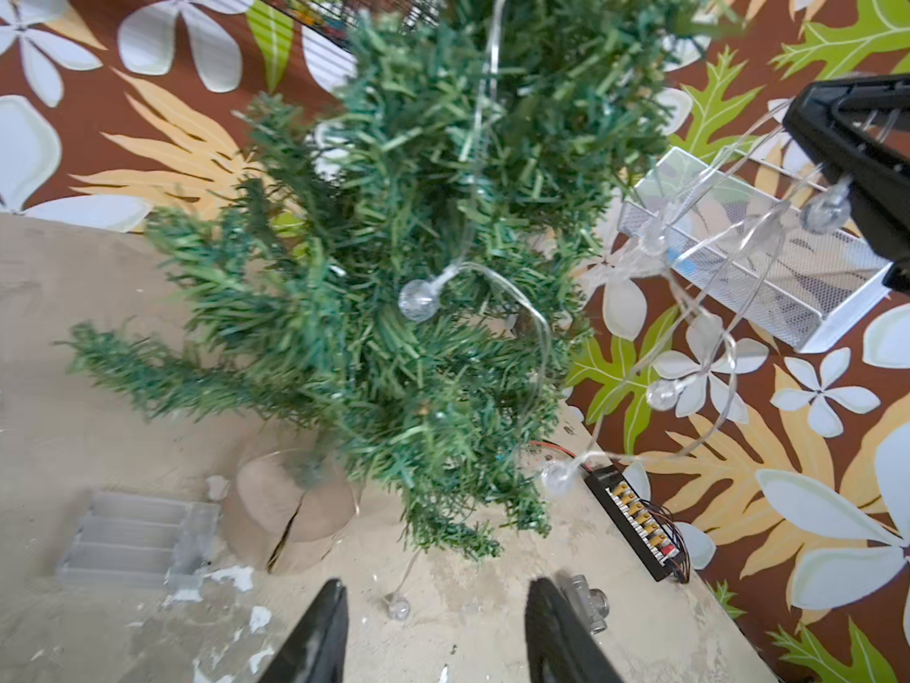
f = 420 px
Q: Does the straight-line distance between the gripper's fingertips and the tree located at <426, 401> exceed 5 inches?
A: No.
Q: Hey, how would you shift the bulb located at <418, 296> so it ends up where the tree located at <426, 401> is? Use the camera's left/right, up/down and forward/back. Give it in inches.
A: 0.2 inches right; 1.6 inches down; 1.2 inches back.
